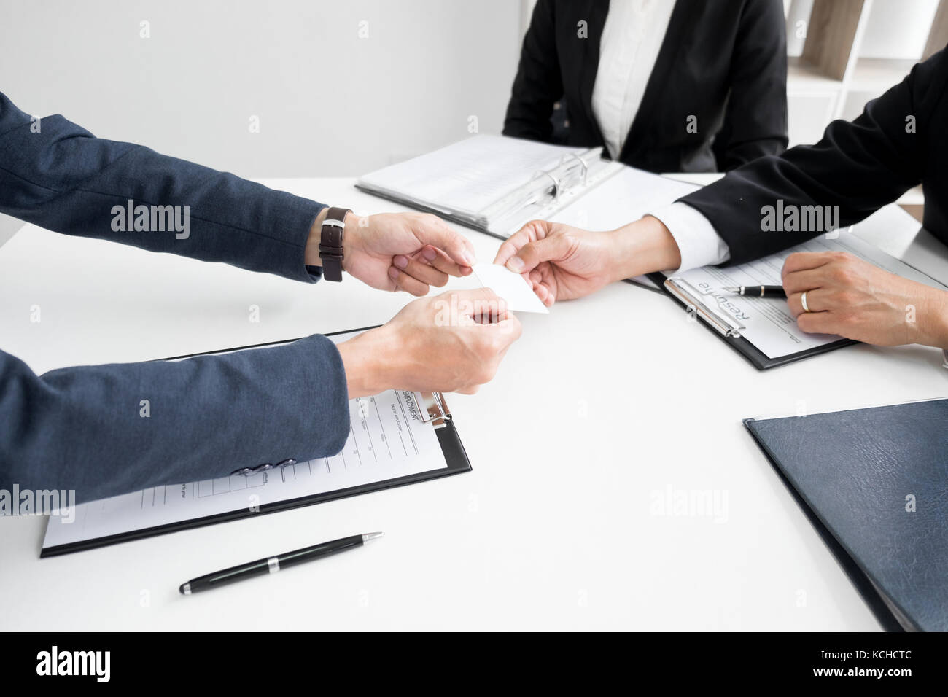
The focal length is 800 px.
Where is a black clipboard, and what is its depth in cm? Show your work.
Pixel: (434, 418)
Endpoints: (40, 551), (457, 429)
Size in pixels = sqrt((457 - 40)^2 + (551 - 429)^2) = 434 px
Actual size ≈ 29.5 cm
Depth = focal length * actual size / size in pixels = 800 * 29.5 / 434 = 54.4 cm
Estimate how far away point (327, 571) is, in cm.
47.6
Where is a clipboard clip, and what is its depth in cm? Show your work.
Pixel: (702, 308)
Endpoints: (666, 279), (739, 336)
Size in pixels = sqrt((739 - 666)^2 + (336 - 279)^2) = 93 px
Actual size ≈ 8.2 cm
Depth = focal length * actual size / size in pixels = 800 * 8.2 / 93 = 70.5 cm
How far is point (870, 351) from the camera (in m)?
0.658
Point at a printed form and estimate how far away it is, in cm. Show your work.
Pixel: (356, 464)
Endpoints: (43, 542), (432, 428)
Size in pixels = sqrt((432 - 43)^2 + (542 - 428)^2) = 405 px
Actual size ≈ 26.8 cm
Depth = focal length * actual size / size in pixels = 800 * 26.8 / 405 = 52.9 cm
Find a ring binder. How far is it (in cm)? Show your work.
Pixel: (492, 180)
Endpoints: (357, 188), (623, 169)
Size in pixels = sqrt((623 - 357)^2 + (188 - 169)^2) = 267 px
Actual size ≈ 30.4 cm
Depth = focal length * actual size / size in pixels = 800 * 30.4 / 267 = 91.1 cm
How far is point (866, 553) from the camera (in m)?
0.472
